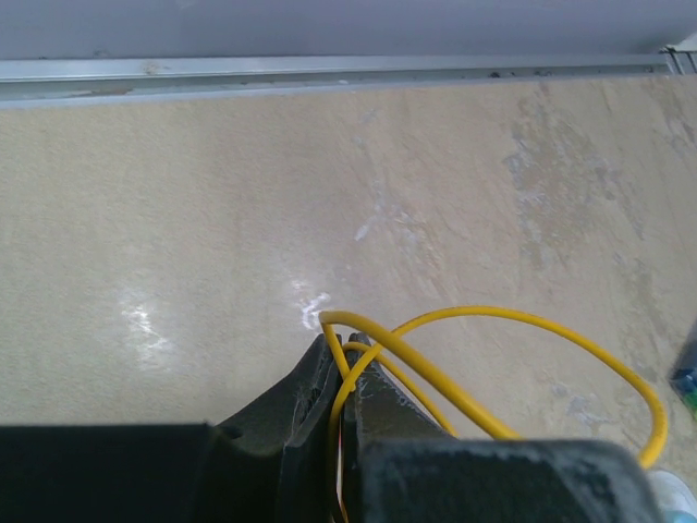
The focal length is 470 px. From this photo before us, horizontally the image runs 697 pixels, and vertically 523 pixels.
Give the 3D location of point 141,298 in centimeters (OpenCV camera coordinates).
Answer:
(-8.0, 1.4, 18.5)

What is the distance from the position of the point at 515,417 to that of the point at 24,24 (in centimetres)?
29.1

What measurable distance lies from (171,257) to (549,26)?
321mm

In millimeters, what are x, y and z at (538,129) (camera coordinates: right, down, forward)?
(125, -87, 302)

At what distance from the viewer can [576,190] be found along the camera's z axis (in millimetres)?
301

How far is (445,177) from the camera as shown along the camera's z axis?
260 mm

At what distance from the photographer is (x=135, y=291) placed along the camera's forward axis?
185 mm

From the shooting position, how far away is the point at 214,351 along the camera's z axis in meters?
0.190

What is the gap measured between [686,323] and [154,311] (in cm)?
33.4

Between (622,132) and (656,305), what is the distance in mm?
130

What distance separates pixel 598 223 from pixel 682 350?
10.3 centimetres

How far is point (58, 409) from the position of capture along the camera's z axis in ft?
0.543

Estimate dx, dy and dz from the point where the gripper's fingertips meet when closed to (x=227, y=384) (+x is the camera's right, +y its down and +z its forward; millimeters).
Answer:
(-47, 23, 40)

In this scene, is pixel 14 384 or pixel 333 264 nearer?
pixel 14 384

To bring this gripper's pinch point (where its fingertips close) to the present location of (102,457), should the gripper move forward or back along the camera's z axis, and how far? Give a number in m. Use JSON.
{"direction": "back", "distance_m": 0.116}

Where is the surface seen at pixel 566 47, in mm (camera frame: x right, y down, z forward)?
(180, -176, 375)

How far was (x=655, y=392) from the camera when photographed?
0.916 feet

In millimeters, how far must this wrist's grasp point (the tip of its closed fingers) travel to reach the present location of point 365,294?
75

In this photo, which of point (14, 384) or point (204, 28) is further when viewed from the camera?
point (204, 28)

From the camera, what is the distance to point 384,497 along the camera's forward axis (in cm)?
3.0

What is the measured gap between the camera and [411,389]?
21.9 cm

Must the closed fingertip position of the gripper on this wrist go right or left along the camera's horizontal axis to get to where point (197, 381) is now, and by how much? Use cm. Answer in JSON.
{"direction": "left", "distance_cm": 5.8}

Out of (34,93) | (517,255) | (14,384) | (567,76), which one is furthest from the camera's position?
(567,76)

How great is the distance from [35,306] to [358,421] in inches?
5.78

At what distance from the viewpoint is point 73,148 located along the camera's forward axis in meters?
0.190

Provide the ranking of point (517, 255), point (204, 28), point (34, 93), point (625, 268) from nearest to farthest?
point (34, 93) → point (204, 28) → point (517, 255) → point (625, 268)

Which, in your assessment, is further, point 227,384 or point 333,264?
point 333,264
